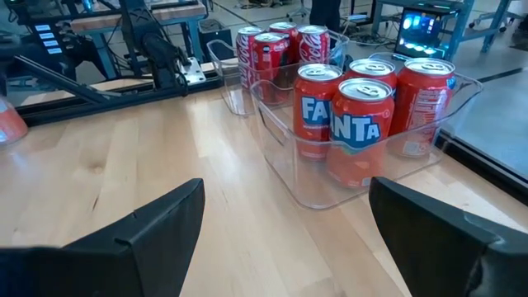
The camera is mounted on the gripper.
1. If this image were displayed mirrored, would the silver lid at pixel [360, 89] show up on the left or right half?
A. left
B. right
A. left
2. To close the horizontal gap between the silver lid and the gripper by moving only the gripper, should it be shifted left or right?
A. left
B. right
B. right
